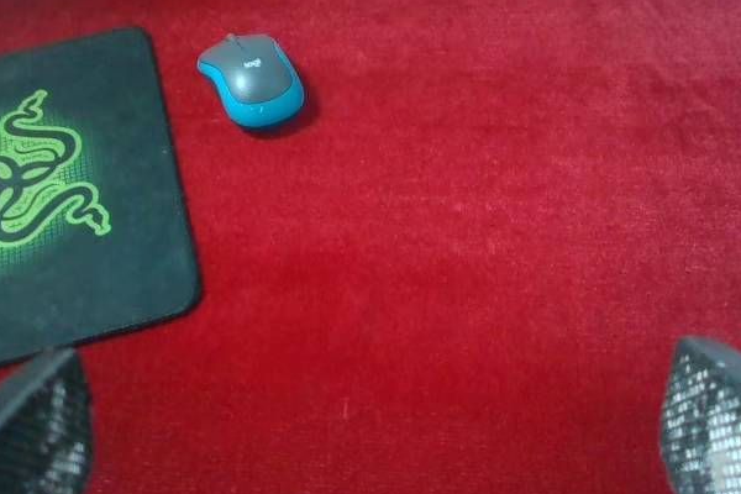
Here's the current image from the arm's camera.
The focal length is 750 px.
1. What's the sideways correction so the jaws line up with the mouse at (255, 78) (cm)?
left 5.0
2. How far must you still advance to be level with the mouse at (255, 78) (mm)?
349
